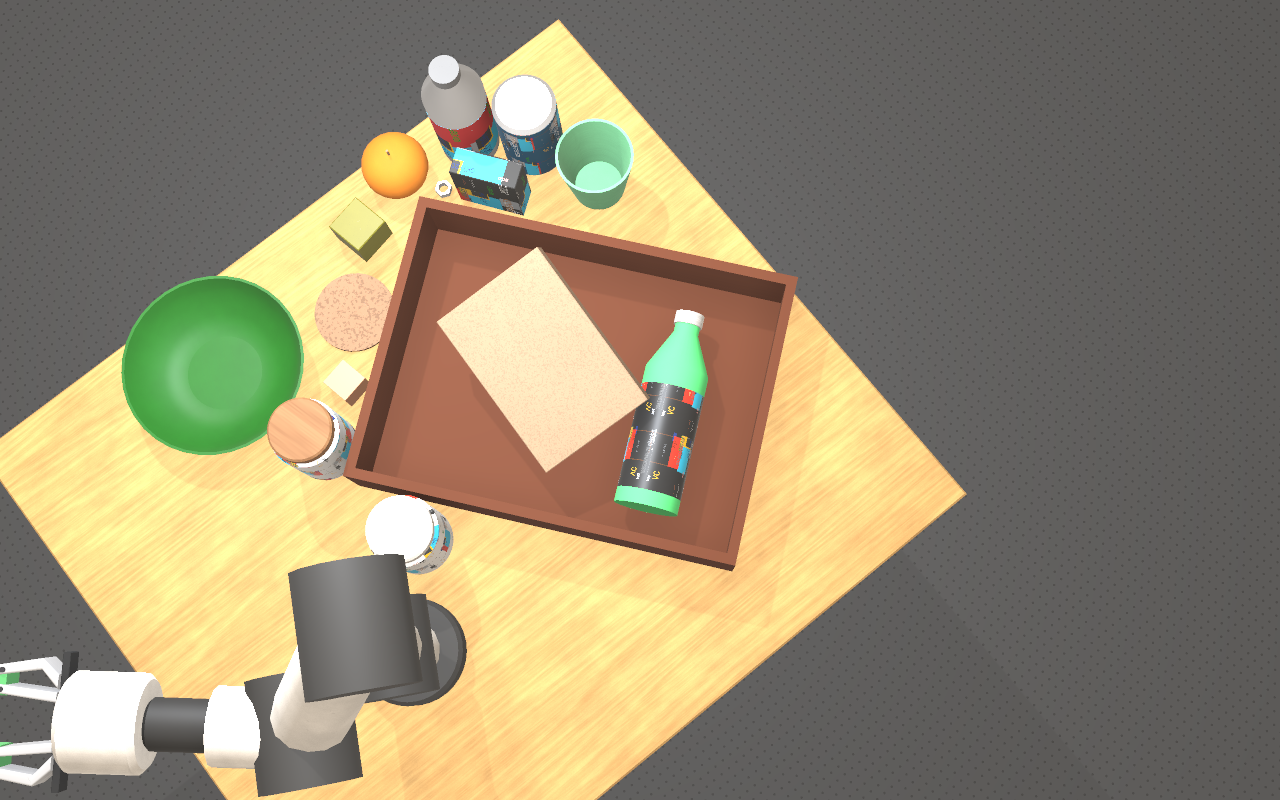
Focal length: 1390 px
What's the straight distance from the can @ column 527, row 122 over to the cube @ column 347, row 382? I get 0.33 meters.
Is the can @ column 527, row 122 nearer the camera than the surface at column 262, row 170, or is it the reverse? It looks like the can @ column 527, row 122 is nearer.
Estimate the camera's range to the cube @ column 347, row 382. Its depth is about 1.45 meters.
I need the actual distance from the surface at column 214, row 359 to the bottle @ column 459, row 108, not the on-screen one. They're about 0.38 meters apart.
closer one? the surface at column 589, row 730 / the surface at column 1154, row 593 The surface at column 589, row 730, it seems.
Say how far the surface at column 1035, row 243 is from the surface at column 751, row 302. Close to 0.90 meters.
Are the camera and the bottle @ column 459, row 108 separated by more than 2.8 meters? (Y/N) N
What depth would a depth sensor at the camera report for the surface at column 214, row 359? 1.49 meters, roughly.
